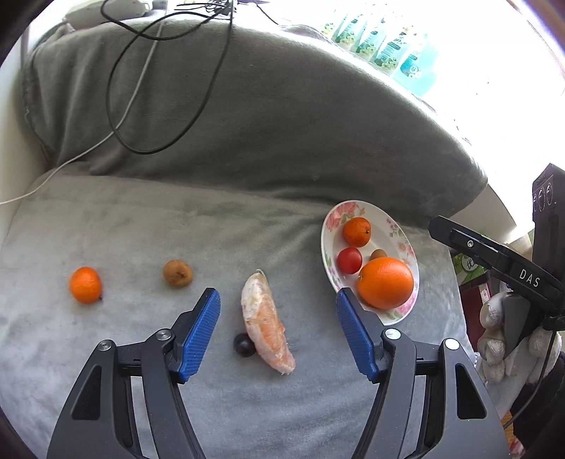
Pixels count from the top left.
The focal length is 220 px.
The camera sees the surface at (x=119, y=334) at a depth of 15.1 cm.
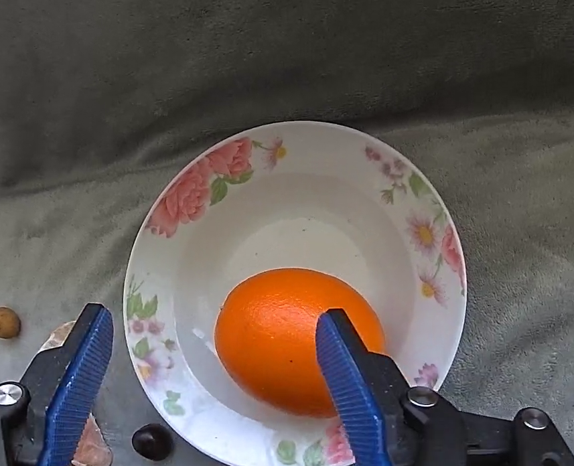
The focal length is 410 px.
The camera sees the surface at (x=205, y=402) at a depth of 20.5 cm.
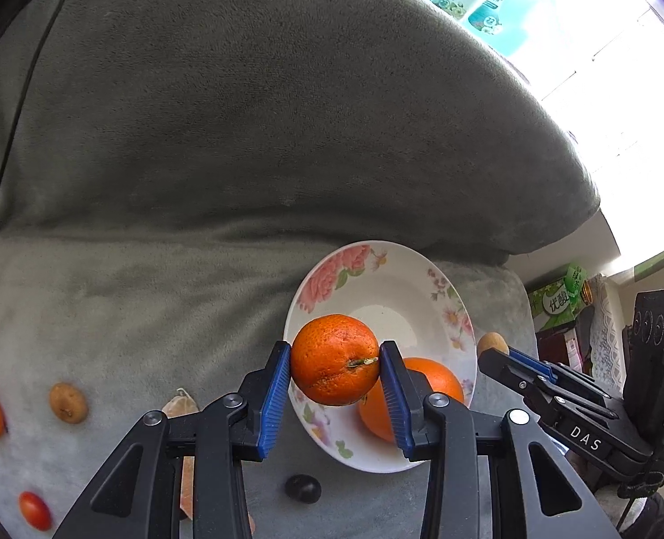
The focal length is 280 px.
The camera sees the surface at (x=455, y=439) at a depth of 5.4 cm.
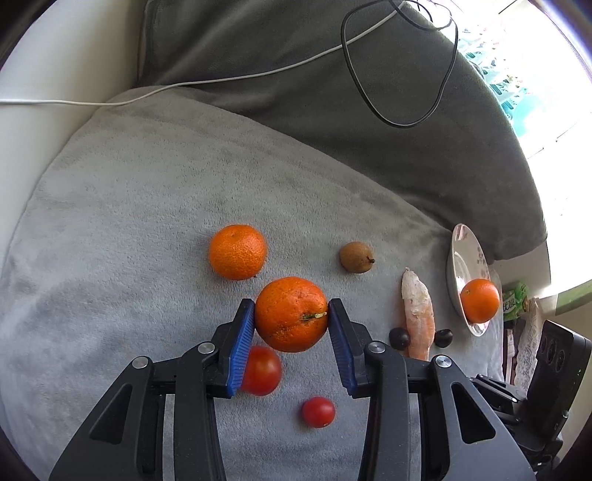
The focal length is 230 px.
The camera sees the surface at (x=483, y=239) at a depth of 35.2 cm.
